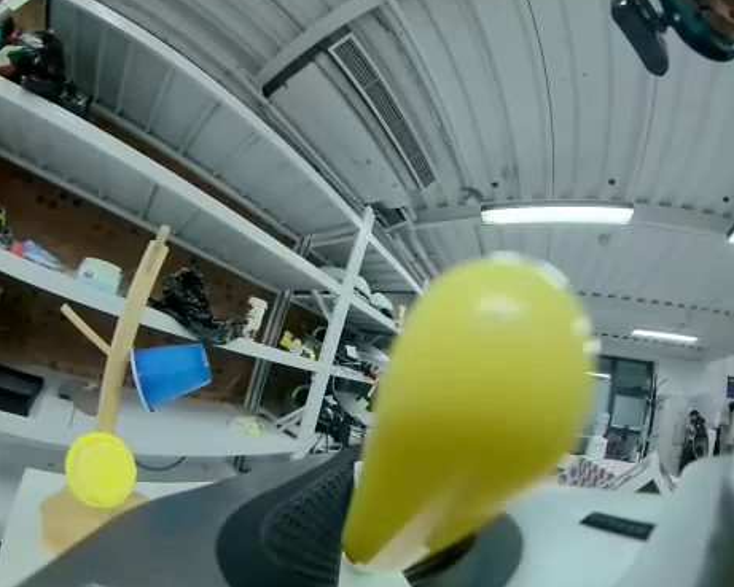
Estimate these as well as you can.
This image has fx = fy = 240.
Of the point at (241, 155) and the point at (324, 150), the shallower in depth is the point at (241, 155).
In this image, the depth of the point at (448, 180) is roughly 2.22 m.
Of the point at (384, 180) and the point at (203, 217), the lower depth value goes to the point at (203, 217).
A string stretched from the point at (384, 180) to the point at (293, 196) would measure 0.95 m.
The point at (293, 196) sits 1.36 m from the camera.
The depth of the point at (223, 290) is 1.40 m.
